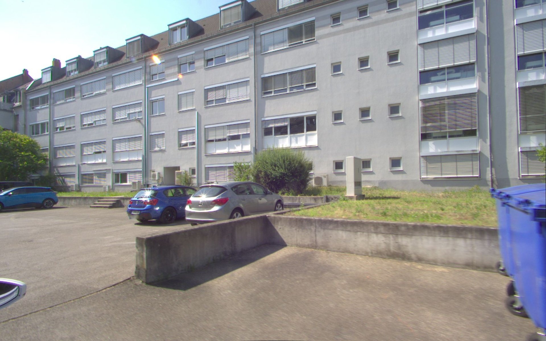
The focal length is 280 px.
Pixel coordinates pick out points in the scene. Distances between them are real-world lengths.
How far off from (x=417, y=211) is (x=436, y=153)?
10162mm

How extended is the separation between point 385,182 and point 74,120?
107ft

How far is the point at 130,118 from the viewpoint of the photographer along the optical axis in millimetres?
30078

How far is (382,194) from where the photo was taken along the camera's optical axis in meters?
12.7

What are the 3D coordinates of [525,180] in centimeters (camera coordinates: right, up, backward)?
(1243, -23, -1376)

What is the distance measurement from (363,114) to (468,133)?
18.5ft

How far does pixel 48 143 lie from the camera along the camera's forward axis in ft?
108

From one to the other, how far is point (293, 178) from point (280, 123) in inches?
262

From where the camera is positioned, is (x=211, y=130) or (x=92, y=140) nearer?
(x=211, y=130)

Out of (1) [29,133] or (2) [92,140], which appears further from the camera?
(1) [29,133]

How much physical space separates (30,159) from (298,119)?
91.1 feet

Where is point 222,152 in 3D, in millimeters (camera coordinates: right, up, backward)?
(-4038, 1796, -22061)

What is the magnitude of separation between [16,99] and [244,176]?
38.6 meters

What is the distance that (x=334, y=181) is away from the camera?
17964 mm

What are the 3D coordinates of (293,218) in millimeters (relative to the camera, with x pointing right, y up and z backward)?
(432, -904, -6167)

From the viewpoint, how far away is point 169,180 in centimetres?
2510

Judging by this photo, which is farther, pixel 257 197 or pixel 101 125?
pixel 101 125

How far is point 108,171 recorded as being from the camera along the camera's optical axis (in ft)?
91.7

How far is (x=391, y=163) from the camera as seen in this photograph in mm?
16632

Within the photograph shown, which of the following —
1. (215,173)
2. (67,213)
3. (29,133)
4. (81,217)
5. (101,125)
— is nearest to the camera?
(81,217)

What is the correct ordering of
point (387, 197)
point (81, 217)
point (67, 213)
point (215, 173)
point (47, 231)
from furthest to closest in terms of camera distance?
1. point (215, 173)
2. point (67, 213)
3. point (81, 217)
4. point (387, 197)
5. point (47, 231)

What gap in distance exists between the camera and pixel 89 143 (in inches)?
1162

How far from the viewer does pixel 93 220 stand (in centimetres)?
1191
